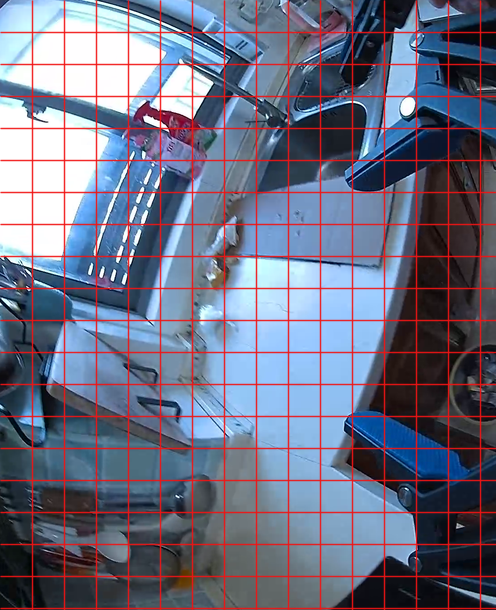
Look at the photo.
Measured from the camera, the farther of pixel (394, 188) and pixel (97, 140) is pixel (97, 140).
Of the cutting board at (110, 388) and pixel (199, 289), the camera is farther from pixel (199, 289).
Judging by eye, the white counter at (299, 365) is 445 mm from the camera.
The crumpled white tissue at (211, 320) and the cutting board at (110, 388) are 315 mm apart.
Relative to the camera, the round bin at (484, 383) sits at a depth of 598 mm.
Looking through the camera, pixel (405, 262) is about 343 mm away.
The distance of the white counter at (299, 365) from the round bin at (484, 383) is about 669 mm.
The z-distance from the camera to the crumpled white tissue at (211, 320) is 647 mm.
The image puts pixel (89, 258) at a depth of 765 mm.
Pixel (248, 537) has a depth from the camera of 424 mm.
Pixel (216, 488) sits 478 mm from the camera.
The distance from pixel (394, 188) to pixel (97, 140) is 860 mm.
